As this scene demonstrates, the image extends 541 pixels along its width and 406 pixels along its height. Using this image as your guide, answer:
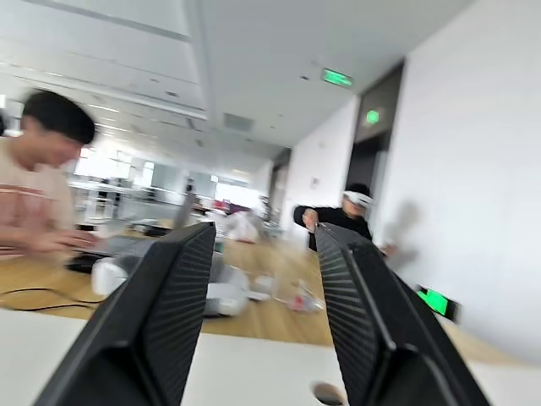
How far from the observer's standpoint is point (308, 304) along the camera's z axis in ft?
2.169

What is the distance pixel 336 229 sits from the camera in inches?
3.35

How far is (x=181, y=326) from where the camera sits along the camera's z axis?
0.072 metres

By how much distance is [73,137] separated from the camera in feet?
2.530

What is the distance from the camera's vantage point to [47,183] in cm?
79.7

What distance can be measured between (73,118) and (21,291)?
54.8cm

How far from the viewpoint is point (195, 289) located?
81 millimetres

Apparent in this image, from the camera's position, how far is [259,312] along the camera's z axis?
58.9 centimetres

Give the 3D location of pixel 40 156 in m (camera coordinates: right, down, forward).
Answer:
(-0.691, -0.181, 0.757)

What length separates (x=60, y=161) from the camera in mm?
789

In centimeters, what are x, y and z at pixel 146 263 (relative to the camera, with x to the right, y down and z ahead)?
(-3.5, 1.3, 7.0)

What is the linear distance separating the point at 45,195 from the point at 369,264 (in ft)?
3.368

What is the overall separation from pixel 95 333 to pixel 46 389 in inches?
0.47

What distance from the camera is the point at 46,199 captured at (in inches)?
31.18

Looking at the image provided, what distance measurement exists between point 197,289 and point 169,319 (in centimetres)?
1.7

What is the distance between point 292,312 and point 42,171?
33.87 inches

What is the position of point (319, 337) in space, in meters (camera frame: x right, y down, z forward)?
(0.097, 0.248, 0.524)
